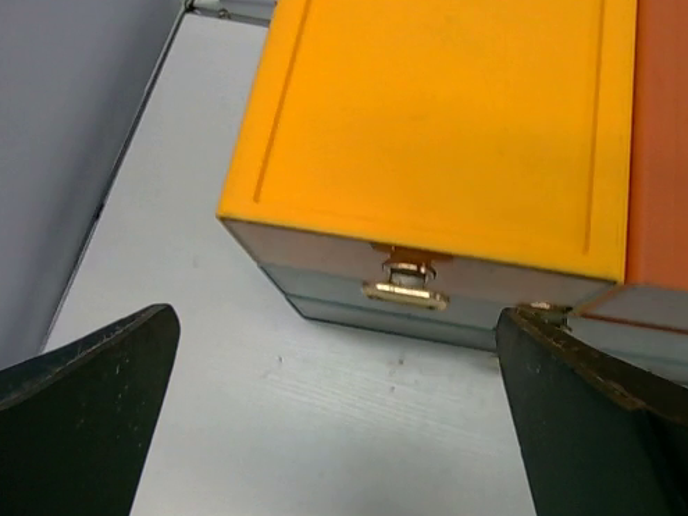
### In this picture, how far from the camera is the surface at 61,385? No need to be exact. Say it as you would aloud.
four inches

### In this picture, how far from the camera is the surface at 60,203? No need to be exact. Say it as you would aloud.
nineteen inches

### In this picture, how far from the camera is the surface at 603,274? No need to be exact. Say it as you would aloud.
eight inches

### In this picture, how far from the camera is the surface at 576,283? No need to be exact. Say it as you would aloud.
eight inches

